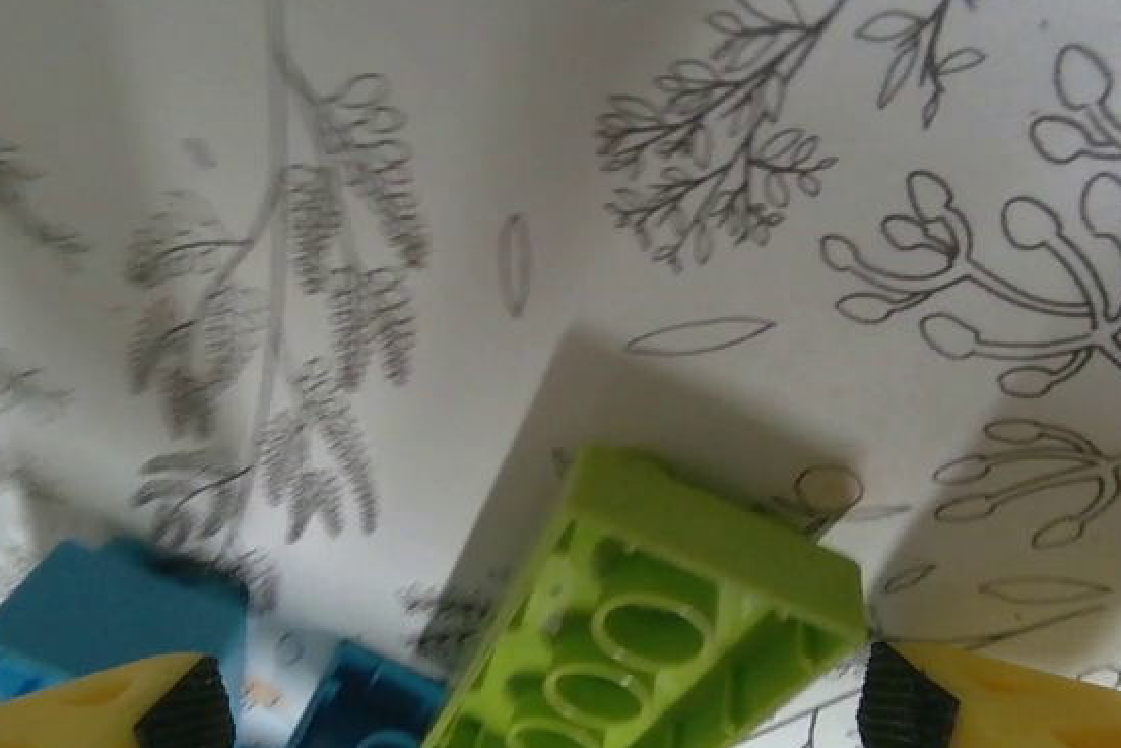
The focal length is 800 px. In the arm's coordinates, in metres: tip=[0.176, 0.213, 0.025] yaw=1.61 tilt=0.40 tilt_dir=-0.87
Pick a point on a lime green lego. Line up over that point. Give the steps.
Lime green lego: pixel (667, 614)
Spot straight below the gripper: (555, 657)
Gap right in the picture ≈ 0.012 m
Gap up in the picture ≈ 0.010 m
Picture right, in the arm's axes = (cos(yaw), sin(yaw)) = (cos(1.61), sin(1.61)) = (-0.039, 0.999)
Picture up, in the arm's axes = (-sin(yaw), cos(yaw)) = (-0.999, -0.039)
Move = gap right * picture right + gap up * picture up = 0.012 * (-0.039, 0.999) + 0.010 * (-0.999, -0.039) = (-0.010, 0.012) m
New position = tip + move = (0.176, 0.213) + (-0.010, 0.012) = (0.166, 0.225) m
Length of the move = sqrt((-0.010)^2 + 0.012^2) = 0.016 m
Lined up before moving (within 0.02 m)? 0.016 < 0.02, so yes
